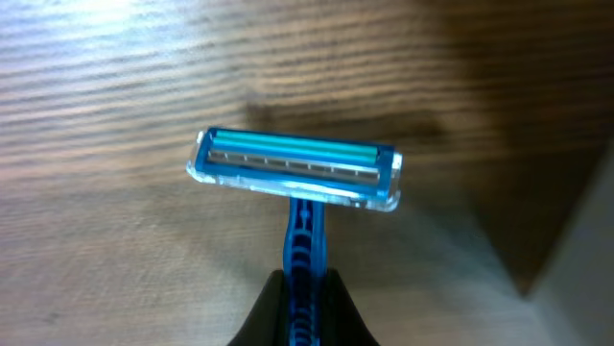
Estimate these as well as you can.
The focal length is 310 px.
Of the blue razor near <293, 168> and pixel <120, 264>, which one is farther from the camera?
I'd go with pixel <120, 264>.
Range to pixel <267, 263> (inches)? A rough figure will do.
4 in from the camera.
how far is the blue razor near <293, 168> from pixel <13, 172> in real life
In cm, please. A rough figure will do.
That's roughly 8 cm.
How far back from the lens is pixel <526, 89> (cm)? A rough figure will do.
8 cm, roughly.
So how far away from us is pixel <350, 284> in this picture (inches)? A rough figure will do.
That's 5 in.
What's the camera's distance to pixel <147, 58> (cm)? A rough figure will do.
That's 7 cm.
